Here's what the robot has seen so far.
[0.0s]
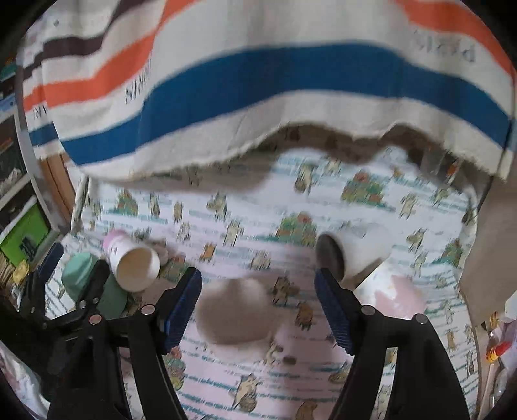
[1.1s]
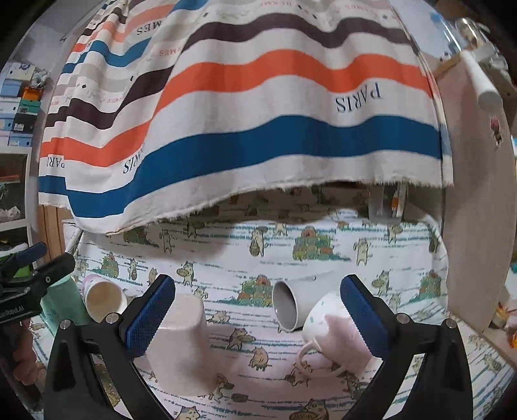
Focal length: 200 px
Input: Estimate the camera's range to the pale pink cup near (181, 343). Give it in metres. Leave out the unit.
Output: 0.135
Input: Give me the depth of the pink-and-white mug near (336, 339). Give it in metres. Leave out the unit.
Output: 0.173
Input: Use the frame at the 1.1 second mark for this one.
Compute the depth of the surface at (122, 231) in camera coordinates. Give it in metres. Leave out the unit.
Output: 0.316
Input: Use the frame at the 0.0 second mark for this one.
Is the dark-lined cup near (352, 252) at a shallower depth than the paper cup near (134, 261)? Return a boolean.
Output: True
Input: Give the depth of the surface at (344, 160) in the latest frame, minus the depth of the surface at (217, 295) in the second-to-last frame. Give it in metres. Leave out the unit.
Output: 0.079
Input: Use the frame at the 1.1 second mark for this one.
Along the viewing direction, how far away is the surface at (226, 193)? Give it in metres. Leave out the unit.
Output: 0.320
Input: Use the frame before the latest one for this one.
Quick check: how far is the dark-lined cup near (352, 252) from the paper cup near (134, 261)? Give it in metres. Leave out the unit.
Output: 0.351
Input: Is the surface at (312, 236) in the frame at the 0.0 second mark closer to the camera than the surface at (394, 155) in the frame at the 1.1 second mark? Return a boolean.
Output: False
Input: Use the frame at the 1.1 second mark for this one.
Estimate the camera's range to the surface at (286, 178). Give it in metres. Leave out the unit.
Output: 0.281
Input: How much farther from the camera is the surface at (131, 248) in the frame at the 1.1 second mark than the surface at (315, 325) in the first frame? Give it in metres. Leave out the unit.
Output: 0.169
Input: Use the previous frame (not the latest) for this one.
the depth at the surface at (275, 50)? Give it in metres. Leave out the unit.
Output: 0.162
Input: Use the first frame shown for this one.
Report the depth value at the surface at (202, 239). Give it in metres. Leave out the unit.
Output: 0.363
